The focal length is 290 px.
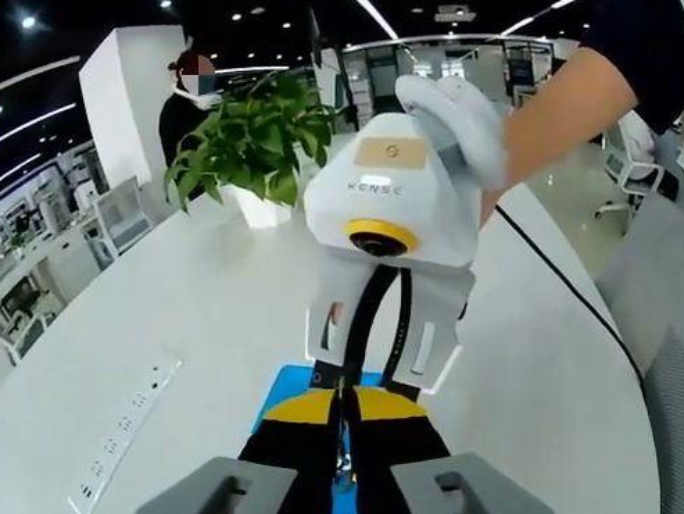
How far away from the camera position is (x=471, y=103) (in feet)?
0.288

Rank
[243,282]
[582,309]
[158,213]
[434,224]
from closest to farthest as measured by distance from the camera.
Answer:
[434,224] → [582,309] → [243,282] → [158,213]

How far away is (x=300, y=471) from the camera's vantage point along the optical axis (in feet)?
0.183

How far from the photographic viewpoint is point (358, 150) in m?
0.099

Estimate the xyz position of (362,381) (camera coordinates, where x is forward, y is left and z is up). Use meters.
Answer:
(0.232, -0.018, -0.105)

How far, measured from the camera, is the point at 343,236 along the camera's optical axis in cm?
11.5

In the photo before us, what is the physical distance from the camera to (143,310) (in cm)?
47.4

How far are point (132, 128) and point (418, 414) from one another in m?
3.192

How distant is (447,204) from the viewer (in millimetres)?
95

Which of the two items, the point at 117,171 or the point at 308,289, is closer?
the point at 308,289

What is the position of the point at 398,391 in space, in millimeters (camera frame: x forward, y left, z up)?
(134, -29, -67)

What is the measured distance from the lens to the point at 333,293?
15.9 cm

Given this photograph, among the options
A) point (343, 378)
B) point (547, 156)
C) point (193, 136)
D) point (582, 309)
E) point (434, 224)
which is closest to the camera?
point (434, 224)

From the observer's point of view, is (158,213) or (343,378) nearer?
(343,378)

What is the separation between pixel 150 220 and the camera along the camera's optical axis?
2.078m

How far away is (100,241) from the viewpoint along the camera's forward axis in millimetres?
1781

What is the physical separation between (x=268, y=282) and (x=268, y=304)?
5.8cm

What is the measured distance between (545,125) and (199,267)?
0.628 m

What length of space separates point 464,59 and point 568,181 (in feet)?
11.781

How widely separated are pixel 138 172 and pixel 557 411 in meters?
3.318

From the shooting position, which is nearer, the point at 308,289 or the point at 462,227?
the point at 462,227

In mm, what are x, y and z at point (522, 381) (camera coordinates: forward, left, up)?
(234, -180, -124)

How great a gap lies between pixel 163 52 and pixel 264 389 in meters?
3.607
